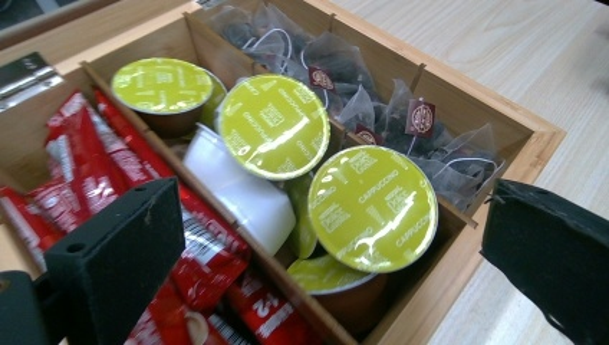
The red sachets seen at (88, 164) has a depth from the camera of 13.4 cm.
The point at (56, 224) has a depth from the camera of 13.0 cm.
The green-lidded capsule seen at (374, 199) has a depth from the camera of 12.8 cm.
The white cup seen at (239, 191) has a depth from the camera of 15.9 cm.
